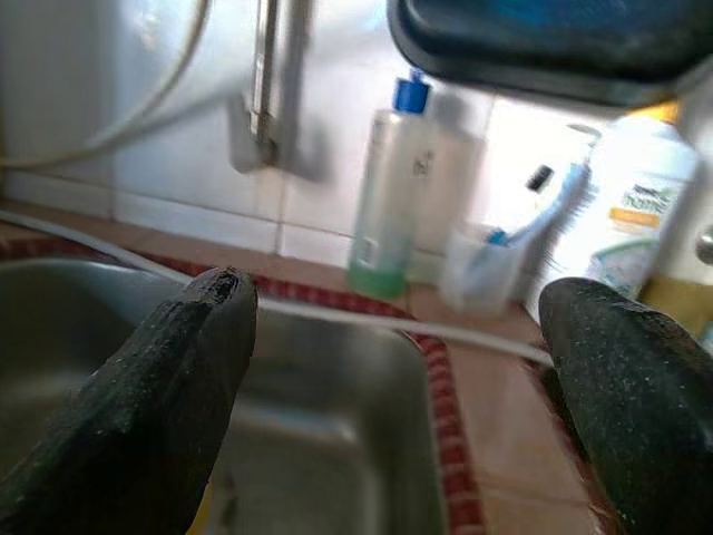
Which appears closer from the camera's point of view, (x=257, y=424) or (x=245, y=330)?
(x=245, y=330)

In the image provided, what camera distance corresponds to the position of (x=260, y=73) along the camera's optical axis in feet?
1.36

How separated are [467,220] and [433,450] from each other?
0.879 feet

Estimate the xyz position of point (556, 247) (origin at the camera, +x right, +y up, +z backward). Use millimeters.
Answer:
(192, 12, -420)

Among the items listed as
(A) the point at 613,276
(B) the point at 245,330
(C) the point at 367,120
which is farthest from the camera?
(C) the point at 367,120

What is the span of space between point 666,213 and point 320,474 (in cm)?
38.6

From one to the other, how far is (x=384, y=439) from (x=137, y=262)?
0.28 metres

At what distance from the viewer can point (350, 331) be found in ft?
1.34

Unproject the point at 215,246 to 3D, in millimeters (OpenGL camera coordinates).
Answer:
(-154, 15, -488)

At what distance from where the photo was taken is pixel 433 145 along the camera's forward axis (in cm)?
40.5

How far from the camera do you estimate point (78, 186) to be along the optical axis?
48.9 cm

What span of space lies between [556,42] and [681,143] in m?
0.13

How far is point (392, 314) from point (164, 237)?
0.26 meters

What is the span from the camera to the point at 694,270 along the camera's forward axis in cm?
45.5

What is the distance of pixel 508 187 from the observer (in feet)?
1.51

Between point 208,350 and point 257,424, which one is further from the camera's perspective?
point 257,424

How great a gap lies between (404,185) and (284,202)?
0.14m

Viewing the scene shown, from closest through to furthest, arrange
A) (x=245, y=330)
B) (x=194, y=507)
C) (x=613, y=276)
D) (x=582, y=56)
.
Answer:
(x=194, y=507)
(x=245, y=330)
(x=582, y=56)
(x=613, y=276)

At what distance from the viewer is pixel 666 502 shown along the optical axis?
0.06 metres

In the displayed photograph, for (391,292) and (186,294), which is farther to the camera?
(391,292)

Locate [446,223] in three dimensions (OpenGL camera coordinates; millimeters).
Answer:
(99, 40, -480)

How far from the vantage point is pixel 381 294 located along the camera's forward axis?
44.2cm

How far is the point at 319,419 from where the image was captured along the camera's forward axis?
0.44 m
